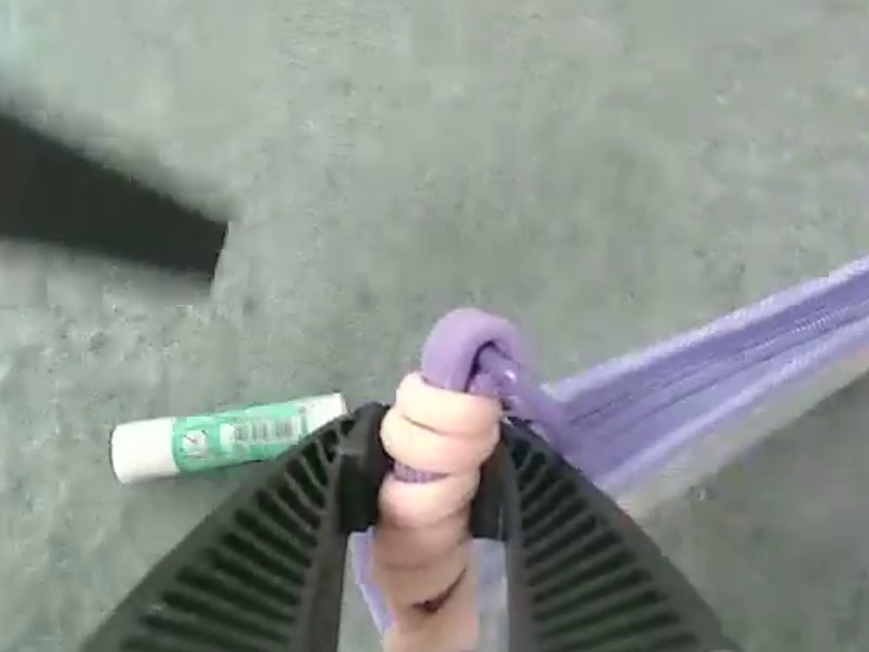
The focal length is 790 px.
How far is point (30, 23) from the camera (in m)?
0.393
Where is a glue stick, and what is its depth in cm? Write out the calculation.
Position in the image: (227, 436)
Endpoints: (225, 411), (234, 464)
Span in pixels = sqrt((234 - 225)**2 + (464 - 411)**2) = 54 px
Actual span ~ 1.9 cm
Distance = focal length * actual span / span in pixels = 790 * 1.9 / 54 = 27.8 cm
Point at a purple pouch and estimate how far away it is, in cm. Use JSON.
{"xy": [744, 358], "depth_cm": 16.0}
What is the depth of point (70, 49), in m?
0.384
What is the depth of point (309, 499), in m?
0.108
